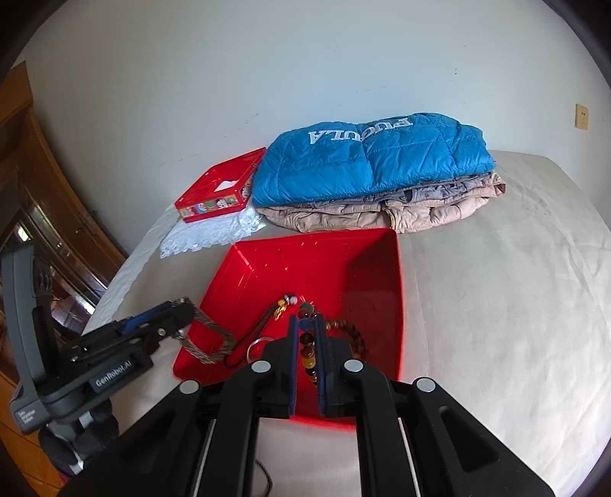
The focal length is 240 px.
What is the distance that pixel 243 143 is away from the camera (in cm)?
65.6

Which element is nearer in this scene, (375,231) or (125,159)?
(375,231)

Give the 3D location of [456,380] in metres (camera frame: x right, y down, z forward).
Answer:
(0.162, 0.128, 0.188)

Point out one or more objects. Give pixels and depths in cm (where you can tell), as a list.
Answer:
- cream cover [497,325]: 20.5 cm
- multicoloured bead bracelet [307,350]
- brown bead bracelet [349,331]
- ring [256,346]
- wooden cabinet [38,214]
- gold charm [282,305]: 32.6 cm

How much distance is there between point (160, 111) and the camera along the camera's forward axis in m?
0.585

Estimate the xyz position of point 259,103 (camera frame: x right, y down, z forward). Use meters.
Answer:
(-0.131, -0.446, 0.551)

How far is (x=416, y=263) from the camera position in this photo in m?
0.311

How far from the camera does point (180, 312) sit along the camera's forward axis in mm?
165

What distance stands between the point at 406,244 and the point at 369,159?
0.158 m

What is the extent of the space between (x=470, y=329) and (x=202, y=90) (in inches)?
33.48

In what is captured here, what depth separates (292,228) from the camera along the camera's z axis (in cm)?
44.8

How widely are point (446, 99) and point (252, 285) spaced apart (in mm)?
649

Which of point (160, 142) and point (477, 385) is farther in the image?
point (160, 142)

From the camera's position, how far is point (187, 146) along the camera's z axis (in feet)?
2.262

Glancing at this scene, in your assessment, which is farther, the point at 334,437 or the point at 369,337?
the point at 369,337

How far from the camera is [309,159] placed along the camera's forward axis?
413 mm

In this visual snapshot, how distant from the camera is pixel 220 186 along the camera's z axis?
672 millimetres

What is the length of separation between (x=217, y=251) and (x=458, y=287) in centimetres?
46.2
